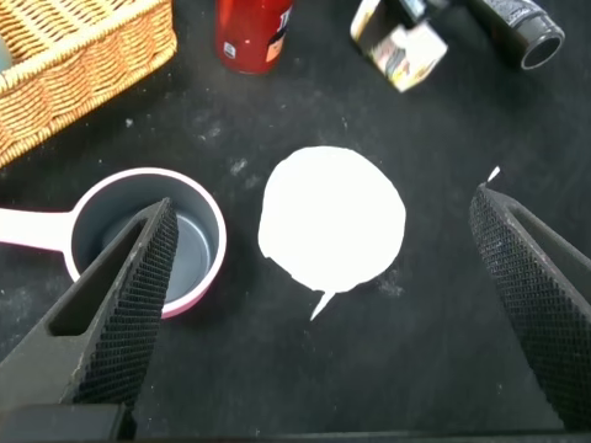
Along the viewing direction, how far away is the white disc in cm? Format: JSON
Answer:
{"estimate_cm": 27.6}
